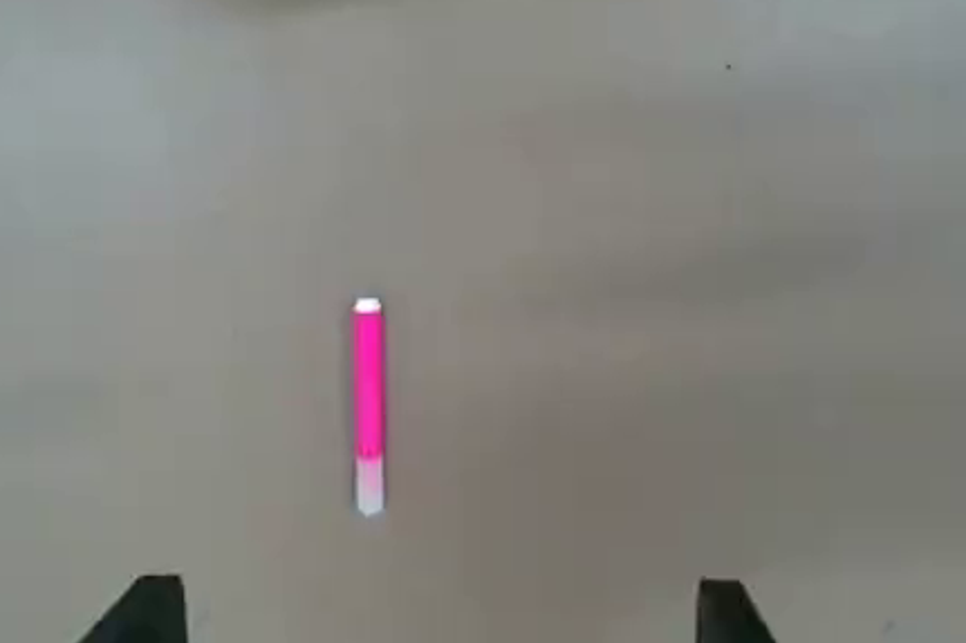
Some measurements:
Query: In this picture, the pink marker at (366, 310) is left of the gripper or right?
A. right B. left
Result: B.
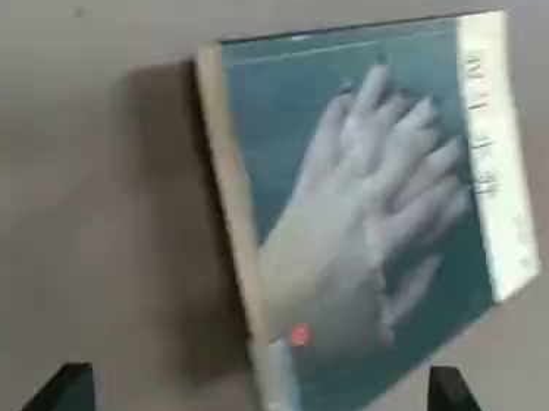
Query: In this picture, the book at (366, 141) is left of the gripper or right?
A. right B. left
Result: A.
